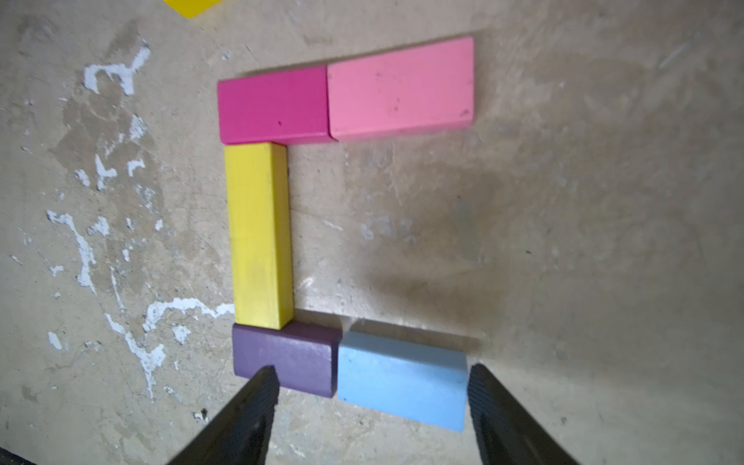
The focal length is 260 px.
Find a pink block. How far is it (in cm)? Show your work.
Pixel: (407, 91)
Endpoints: (329, 98), (473, 81)
Apparent size = √((473 - 329)² + (98 - 81)²) = 145 px
True size ≈ 5.9 cm
Distance from the camera = focal length · true size / apparent size = 260 · 5.9 / 145 = 10.6 cm
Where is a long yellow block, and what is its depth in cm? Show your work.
Pixel: (254, 162)
Endpoints: (230, 238), (290, 235)
Apparent size = √((290 - 230)² + (238 - 235)²) = 60 px
True size ≈ 3.1 cm
Distance from the camera = focal length · true size / apparent size = 260 · 3.1 / 60 = 13.4 cm
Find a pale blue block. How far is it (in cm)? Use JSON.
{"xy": [407, 380], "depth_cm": 12.2}
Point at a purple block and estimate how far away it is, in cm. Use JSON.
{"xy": [300, 349], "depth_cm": 13.5}
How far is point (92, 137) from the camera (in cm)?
17.9
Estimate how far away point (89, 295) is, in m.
0.199
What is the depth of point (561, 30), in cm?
10.3
